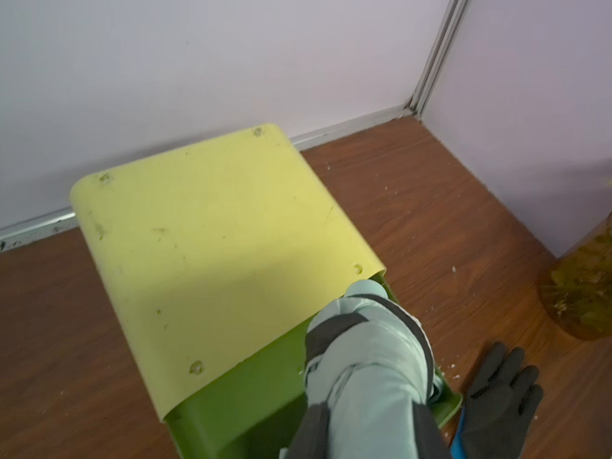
The camera is separated from the spot at pixel x=231, y=184 by 29 centimeters.
From where the picture was taken, the held umbrella seen at x=369, y=367 is about 8 centimeters away.
From the viewpoint of this photo, the spot at pixel x=450, y=208 is 62 centimeters away.
Of the two, the spot at pixel x=317, y=297 and the spot at pixel x=474, y=58, the farther is the spot at pixel x=474, y=58.
Checking the spot at pixel x=232, y=123 against the spot at pixel x=513, y=407, the farther from the camera turns out to be the spot at pixel x=232, y=123.
The camera depth at the spot at pixel x=210, y=317 is 24 centimeters.
